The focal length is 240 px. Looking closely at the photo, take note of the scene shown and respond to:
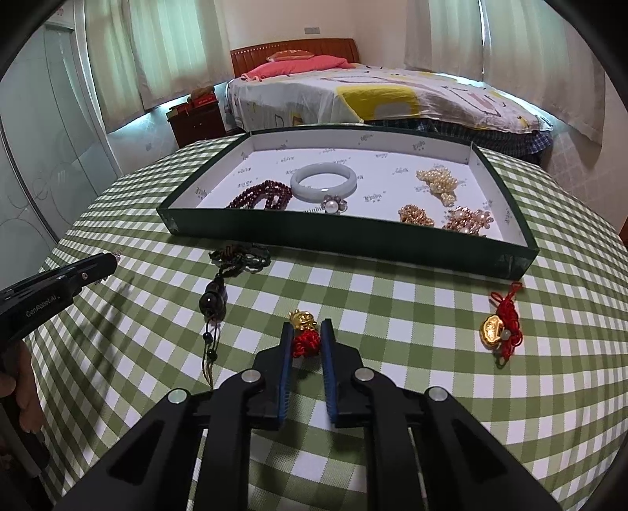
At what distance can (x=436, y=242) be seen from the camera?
0.451 ft

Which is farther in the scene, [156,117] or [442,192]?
[156,117]

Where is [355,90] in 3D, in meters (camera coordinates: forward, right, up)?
(0.403, 0.107, 0.384)

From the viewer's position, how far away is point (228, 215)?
17.6cm

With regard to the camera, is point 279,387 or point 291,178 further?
point 291,178

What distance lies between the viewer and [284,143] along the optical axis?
324mm

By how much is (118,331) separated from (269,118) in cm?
95.7

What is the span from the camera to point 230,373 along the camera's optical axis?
125 mm

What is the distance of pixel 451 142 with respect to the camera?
0.243 meters

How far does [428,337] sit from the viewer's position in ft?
0.408

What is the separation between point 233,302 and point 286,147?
0.876 ft

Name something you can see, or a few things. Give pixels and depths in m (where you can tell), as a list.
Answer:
- pearl ring (334, 204)
- red knot (303, 332): 0.124 m
- white jade bangle (324, 181)
- dark green tray (353, 242): 0.163 m

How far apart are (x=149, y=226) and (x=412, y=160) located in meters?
0.344

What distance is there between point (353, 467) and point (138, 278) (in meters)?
0.230

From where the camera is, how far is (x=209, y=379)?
0.124 meters

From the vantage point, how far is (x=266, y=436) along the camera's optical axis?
3.96 inches

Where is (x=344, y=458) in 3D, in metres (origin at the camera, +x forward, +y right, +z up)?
(0.089, 0.019, -0.090)

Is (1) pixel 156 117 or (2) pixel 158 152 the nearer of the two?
(1) pixel 156 117
